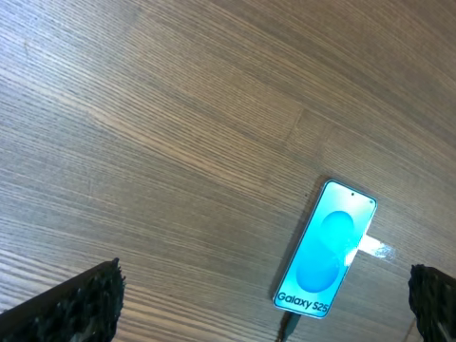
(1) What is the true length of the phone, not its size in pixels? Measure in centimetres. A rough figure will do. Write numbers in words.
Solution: fifteen centimetres
